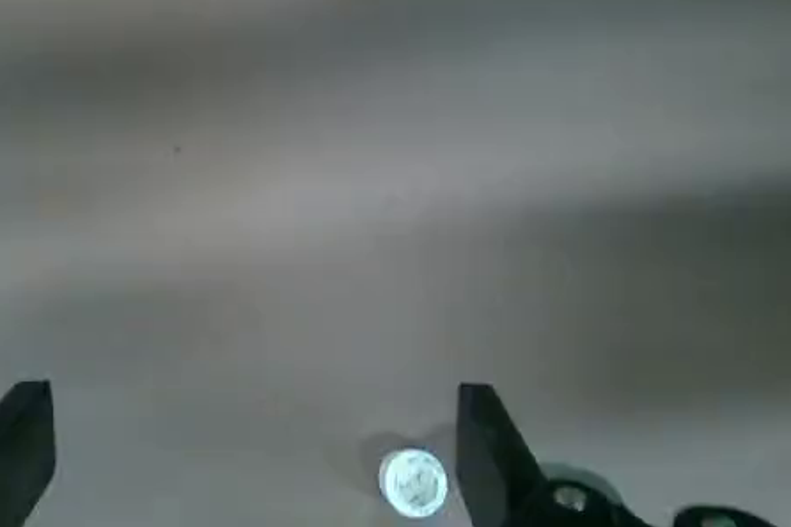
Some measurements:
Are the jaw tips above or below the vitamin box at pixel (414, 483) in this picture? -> above
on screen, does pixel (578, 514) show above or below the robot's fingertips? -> below
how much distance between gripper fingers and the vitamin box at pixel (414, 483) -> roughly 25.3cm
